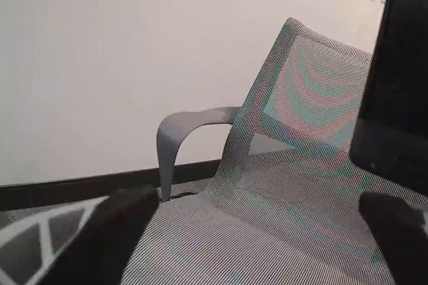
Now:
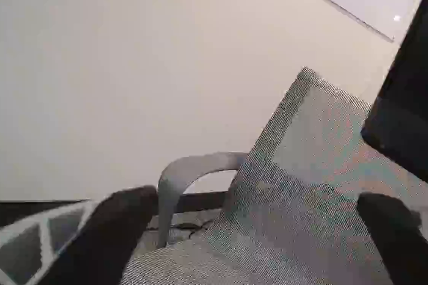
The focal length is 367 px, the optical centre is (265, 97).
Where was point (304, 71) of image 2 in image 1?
[289, 22]
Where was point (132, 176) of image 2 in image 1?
[127, 151]
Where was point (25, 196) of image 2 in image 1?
[19, 180]
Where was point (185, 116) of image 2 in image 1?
[174, 87]
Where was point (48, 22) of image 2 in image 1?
[28, 0]
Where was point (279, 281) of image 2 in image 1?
[283, 228]
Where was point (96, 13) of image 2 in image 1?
out of view
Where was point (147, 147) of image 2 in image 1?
[139, 121]
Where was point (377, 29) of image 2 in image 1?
out of view
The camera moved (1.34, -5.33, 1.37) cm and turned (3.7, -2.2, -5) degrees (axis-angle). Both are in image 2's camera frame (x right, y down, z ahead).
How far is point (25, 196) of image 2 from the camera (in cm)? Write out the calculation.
Same point in image 1: (19, 180)
Lens distortion: too large to triangulate
Depth ~ 123.1 cm
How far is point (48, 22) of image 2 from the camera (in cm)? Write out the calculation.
Same point in image 1: (28, 0)
Lens distortion: too large to triangulate
Depth ~ 105.8 cm
